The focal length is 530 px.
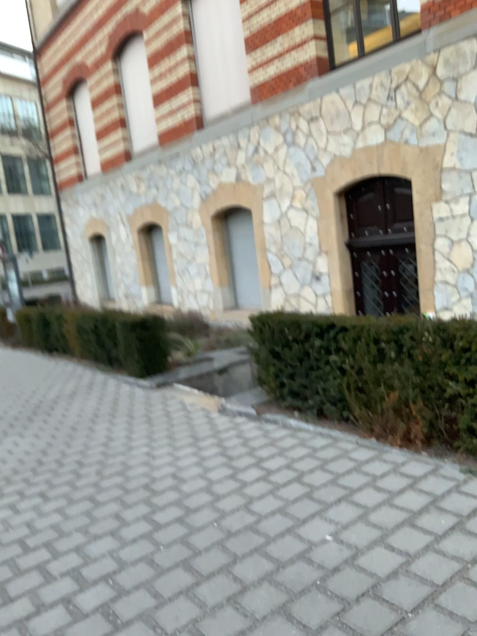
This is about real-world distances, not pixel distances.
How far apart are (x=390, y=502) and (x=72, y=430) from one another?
2.86 meters

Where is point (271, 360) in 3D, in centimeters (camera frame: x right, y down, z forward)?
(29, 42, 457)

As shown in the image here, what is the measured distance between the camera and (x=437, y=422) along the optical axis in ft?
10.8

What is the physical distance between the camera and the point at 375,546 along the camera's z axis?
93.0 inches

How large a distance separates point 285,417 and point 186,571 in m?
2.08

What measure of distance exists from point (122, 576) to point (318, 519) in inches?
38.3

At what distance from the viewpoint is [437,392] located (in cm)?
328

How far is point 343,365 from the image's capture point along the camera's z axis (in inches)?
154

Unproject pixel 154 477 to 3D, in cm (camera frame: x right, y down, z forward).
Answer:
(-55, 109, 351)

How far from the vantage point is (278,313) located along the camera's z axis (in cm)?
448

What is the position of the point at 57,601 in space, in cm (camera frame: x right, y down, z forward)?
(-80, 129, 236)

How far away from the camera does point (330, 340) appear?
3.95m

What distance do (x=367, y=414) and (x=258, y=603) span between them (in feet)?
6.33

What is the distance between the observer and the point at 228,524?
9.06 ft

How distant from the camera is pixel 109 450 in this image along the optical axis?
13.3ft

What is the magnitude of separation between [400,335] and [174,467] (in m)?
1.74

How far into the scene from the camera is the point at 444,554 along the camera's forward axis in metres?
2.25
